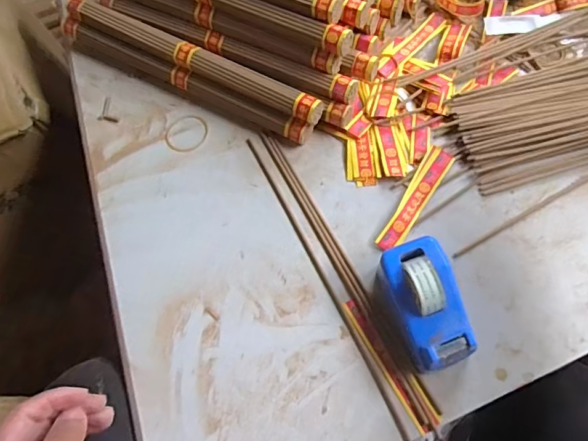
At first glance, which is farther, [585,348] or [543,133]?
[543,133]

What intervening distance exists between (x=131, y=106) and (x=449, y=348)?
1.355 feet

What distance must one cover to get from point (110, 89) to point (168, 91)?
6.8 centimetres

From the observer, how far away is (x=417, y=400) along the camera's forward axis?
37.0 centimetres

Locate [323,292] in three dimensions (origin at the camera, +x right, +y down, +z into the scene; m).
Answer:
(0.030, 0.064, 0.415)

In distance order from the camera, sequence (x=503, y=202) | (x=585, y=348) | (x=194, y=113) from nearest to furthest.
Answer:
(x=585, y=348) < (x=503, y=202) < (x=194, y=113)

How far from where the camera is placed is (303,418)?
382 millimetres

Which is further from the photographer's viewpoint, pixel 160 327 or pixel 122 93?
pixel 122 93

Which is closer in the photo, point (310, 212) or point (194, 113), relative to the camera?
point (310, 212)

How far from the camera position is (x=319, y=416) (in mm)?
380

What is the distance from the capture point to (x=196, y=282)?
434 mm

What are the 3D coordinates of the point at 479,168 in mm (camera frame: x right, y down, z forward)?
(189, -53, 429)

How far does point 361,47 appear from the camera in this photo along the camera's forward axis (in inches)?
17.77

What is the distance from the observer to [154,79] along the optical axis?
521 millimetres

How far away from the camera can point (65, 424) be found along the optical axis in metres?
0.339

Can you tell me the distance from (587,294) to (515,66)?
25.9 centimetres

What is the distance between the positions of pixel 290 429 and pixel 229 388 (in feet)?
0.199

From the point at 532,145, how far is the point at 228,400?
14.75 inches

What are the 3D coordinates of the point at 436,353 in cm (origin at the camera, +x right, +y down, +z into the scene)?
(10.8, 9.9, 33.4)

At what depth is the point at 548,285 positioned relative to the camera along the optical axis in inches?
15.01

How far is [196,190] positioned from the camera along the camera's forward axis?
46.7 centimetres

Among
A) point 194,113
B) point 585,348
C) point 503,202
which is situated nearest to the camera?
point 585,348

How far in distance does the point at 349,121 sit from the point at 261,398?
26.8 centimetres
